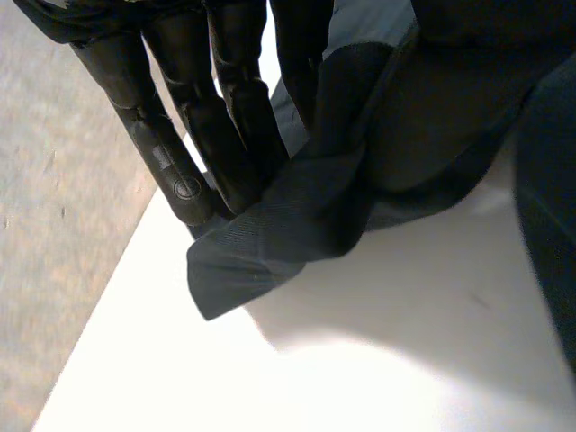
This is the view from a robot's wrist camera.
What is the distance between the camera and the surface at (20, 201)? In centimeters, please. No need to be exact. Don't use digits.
forty-seven centimetres
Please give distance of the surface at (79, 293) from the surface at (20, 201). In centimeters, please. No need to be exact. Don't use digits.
fifteen centimetres
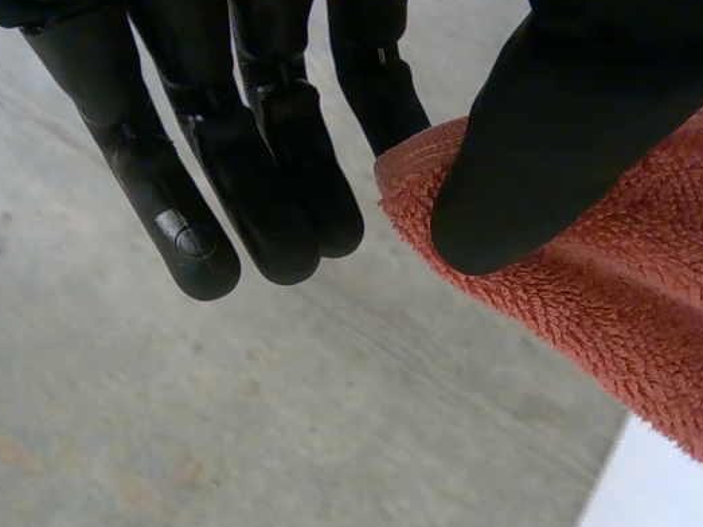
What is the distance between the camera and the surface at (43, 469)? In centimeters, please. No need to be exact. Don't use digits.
fifty-eight centimetres
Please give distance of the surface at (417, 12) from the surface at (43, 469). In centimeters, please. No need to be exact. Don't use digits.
eighty centimetres
